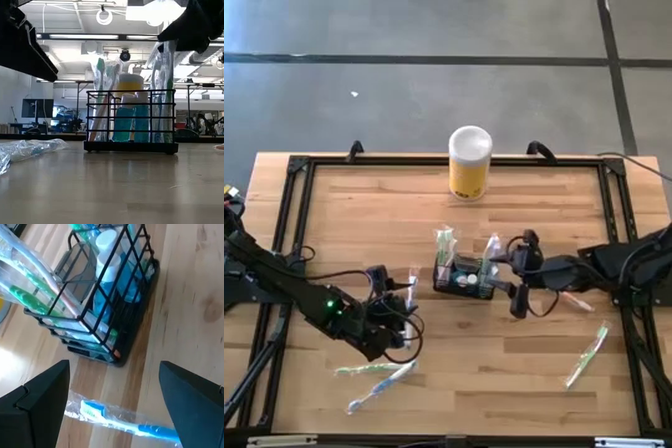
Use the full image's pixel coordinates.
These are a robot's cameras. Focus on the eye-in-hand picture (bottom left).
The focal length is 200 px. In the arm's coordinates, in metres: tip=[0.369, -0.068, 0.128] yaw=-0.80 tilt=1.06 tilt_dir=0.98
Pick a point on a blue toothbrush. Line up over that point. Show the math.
Blue toothbrush: at (124, 424)
Spot straight below the gripper: (147, 424)
Gap right in the picture ~ -0.023 m
Gap up in the picture ~ 0.002 m
Picture right, in the arm's axes = (cos(yaw), sin(yaw)) = (cos(-0.80), sin(-0.80)) = (0.697, -0.717)
Picture up, in the arm's axes = (-sin(yaw), cos(yaw)) = (0.717, 0.697)
Move = gap right * picture right + gap up * picture up = -0.023 * (0.697, -0.717) + 0.002 * (0.717, 0.697) = (-0.015, 0.018) m
Goal = tip + move = (0.369, -0.068) + (-0.015, 0.018) = (0.354, -0.050) m
Distance to move = sqrt((-0.015)**2 + 0.018**2) = 0.023 m
Lined up before moving (within 0.02 m)? 0.023 >= 0.02, so no
